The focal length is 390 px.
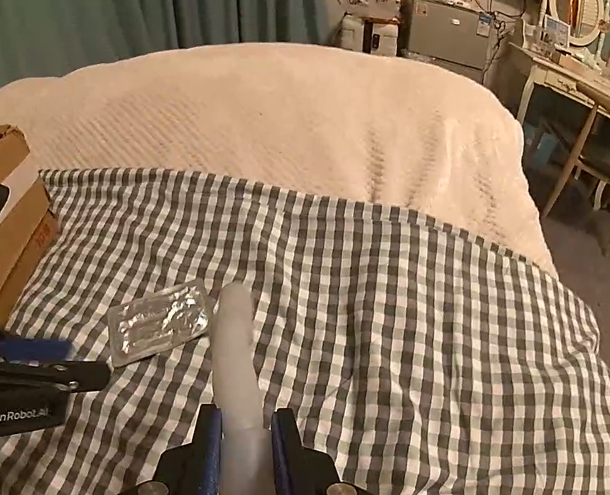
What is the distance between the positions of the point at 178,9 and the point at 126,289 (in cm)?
254.9

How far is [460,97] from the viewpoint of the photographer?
0.59 metres

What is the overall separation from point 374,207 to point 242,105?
242 millimetres

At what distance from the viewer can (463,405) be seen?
0.878 ft

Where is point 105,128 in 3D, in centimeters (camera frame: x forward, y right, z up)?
(48.9, -27.8, 18.3)

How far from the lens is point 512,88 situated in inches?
74.40

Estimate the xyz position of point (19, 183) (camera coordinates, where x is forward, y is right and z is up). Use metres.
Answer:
(0.310, -0.280, 0.078)

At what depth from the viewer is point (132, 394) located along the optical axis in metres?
0.26

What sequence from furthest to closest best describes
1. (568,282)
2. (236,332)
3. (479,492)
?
(568,282) > (479,492) > (236,332)

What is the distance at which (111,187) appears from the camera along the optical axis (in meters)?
0.42

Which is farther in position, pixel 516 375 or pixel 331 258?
pixel 331 258

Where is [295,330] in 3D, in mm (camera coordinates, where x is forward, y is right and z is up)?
(320, -7, -70)

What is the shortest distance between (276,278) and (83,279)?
19.5 cm

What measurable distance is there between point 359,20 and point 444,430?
195.0 centimetres

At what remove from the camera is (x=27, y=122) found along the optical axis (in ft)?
1.73

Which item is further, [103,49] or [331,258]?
[103,49]

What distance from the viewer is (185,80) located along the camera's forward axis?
535mm

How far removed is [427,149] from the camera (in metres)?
0.49

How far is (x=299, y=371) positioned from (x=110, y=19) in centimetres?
219.7

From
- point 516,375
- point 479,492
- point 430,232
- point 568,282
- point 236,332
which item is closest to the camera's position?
point 236,332

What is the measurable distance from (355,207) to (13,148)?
35.9cm

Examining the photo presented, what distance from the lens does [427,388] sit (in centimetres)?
27.6

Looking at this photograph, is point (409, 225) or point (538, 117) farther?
point (538, 117)
